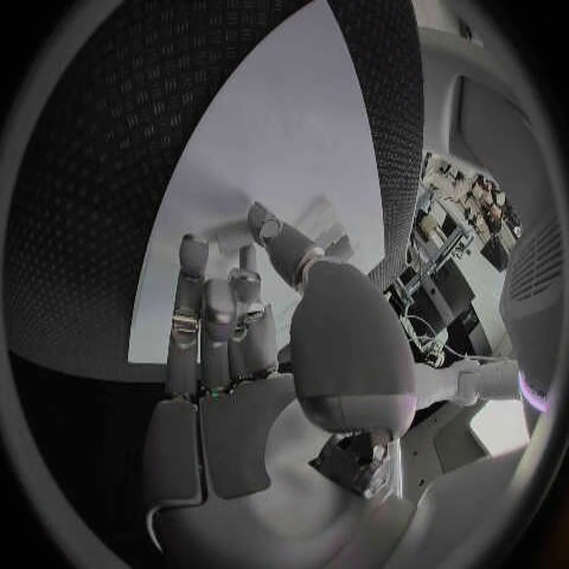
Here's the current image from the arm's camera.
How far back from the lens is pixel x=222, y=166?
1: 143 mm
2: 88 mm
2
Camera-to-pixel x=224, y=193 range?
1: 57 mm
2: 101 mm
2
distance from camera to pixel x=414, y=299?
1: 953 mm
2: 2048 mm
3: 4399 mm
1
Please compare pixel x=282, y=206 and pixel x=221, y=120 and say which is nearer to the camera.
1: pixel x=282, y=206
2: pixel x=221, y=120
2
pixel x=395, y=213 further from lens than pixel x=312, y=225
1: Yes
2: No
1
